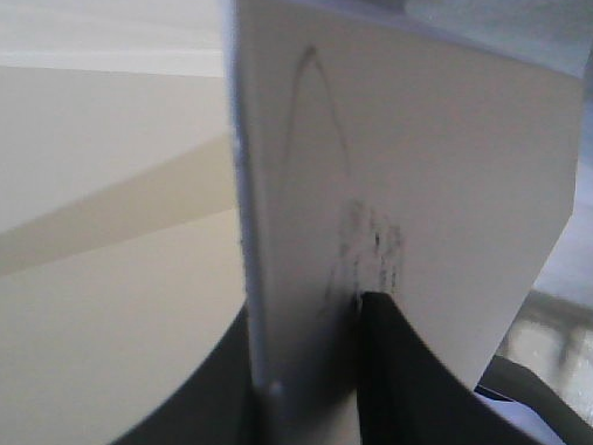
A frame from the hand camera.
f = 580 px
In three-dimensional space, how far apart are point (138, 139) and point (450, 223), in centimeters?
27.9 cm

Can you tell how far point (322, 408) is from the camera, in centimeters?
10.3 cm

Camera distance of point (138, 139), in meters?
0.398 m

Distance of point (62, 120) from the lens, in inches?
14.0 in

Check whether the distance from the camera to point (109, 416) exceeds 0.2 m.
Yes

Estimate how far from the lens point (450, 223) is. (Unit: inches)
6.7 in

